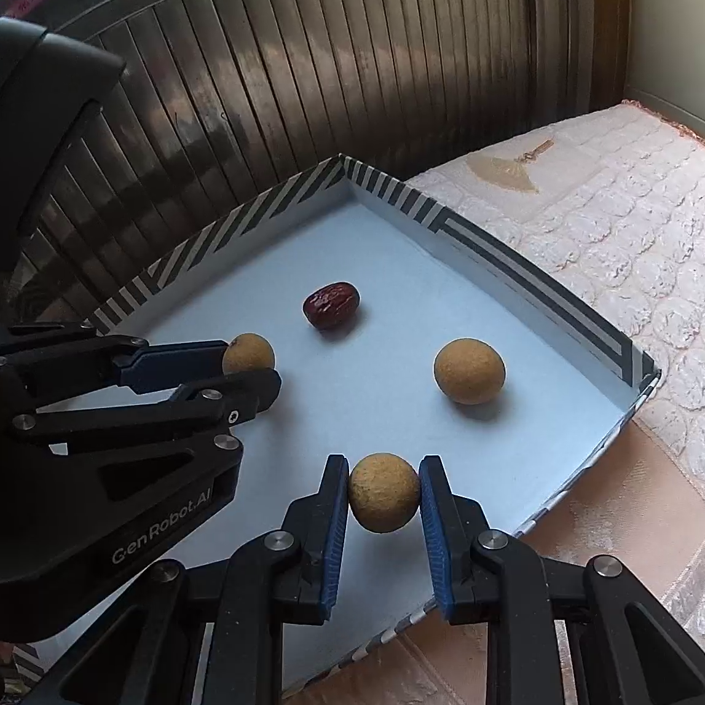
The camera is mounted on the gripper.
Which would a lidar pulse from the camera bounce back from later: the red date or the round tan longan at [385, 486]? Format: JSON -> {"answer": "the red date"}
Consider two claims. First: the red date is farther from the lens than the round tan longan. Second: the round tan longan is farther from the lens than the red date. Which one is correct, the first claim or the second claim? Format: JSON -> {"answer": "the first claim"}
